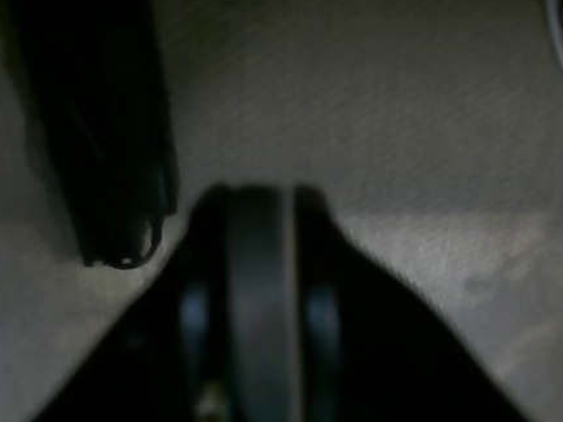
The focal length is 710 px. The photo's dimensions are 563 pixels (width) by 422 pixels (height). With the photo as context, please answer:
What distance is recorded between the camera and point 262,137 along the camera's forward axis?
28.28 inches

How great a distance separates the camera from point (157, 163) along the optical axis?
0.706 metres

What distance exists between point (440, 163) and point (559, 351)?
34.1 cm

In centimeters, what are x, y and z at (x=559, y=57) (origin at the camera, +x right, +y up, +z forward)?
(26.6, 14.4, 69.6)

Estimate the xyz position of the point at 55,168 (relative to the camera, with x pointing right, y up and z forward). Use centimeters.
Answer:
(-22.7, 4.0, 72.1)

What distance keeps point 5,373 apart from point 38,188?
0.278m

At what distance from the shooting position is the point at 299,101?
701 mm

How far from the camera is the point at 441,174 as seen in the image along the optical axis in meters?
0.754

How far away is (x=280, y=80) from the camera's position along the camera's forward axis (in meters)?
0.688

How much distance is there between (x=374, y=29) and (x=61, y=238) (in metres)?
0.397

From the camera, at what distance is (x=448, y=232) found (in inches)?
31.32

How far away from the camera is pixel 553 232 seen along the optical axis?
2.643ft

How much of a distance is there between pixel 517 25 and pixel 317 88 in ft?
0.628

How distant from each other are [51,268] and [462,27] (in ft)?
1.648

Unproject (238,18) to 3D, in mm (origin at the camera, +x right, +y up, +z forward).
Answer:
(-38, 169, 656)

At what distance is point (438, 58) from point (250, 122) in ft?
0.615

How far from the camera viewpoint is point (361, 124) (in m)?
0.719

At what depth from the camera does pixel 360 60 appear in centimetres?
68.4
